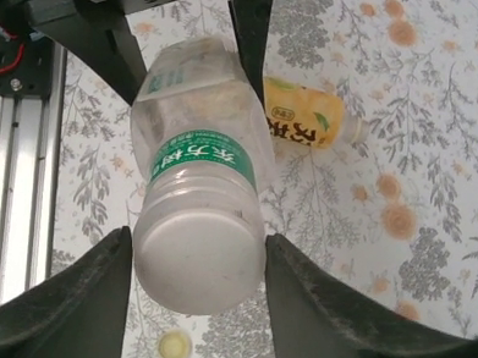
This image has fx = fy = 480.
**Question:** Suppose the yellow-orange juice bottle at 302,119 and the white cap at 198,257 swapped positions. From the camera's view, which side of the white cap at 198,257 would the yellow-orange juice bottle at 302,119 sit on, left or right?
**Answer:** Left

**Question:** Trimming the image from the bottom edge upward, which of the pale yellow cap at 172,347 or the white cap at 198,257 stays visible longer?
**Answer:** The white cap

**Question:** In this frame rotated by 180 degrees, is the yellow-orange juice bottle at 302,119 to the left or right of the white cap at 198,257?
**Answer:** Left

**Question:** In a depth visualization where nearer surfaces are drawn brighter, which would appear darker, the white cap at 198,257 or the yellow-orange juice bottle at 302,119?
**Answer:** The yellow-orange juice bottle

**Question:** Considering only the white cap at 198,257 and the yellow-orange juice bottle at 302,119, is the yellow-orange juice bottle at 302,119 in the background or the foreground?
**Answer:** The background

